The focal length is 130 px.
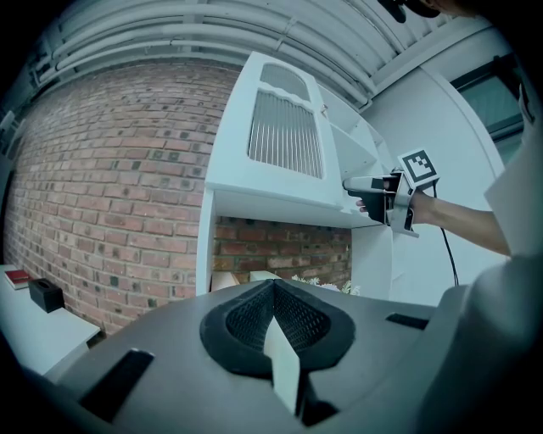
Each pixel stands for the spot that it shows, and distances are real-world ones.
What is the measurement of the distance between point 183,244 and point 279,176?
41.7 cm

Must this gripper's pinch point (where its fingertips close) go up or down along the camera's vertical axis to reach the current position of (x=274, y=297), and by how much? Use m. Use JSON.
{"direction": "down", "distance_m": 0.018}

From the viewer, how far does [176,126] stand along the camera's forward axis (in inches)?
17.32

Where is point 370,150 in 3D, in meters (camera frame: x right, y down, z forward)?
(0.520, -0.352, 0.546)

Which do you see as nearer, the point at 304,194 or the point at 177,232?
the point at 304,194

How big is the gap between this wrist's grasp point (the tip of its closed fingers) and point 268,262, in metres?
0.437

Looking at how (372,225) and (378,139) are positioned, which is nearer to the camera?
(372,225)

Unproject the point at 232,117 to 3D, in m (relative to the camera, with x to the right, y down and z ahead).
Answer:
(-0.080, -0.193, 0.208)

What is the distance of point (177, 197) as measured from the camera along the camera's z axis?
41.7 centimetres

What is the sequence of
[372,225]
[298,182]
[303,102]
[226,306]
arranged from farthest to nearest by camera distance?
[372,225], [303,102], [298,182], [226,306]

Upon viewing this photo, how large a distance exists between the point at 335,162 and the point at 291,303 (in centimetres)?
33.9

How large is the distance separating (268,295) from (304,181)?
0.214 metres

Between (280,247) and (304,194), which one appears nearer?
(304,194)

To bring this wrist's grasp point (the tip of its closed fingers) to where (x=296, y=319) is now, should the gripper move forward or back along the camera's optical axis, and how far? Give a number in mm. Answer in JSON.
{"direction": "back", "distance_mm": 35}

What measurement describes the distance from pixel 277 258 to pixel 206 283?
0.393 metres

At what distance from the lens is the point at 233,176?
0.193 metres

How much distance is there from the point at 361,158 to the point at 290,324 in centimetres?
72.1

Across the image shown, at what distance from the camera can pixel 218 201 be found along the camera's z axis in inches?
10.14

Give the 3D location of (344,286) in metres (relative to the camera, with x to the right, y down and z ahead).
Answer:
(0.210, 0.206, 0.320)

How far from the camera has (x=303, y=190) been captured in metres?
0.244

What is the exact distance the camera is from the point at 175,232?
39.8 centimetres

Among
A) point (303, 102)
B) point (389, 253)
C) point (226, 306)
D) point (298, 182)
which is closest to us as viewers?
point (226, 306)

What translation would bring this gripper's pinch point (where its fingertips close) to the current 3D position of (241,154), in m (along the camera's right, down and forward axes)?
(-0.062, -0.159, 0.094)

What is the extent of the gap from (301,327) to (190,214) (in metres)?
0.493

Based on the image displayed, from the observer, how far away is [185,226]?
416mm

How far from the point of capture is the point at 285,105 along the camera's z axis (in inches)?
11.31

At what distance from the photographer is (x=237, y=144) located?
20.4 centimetres
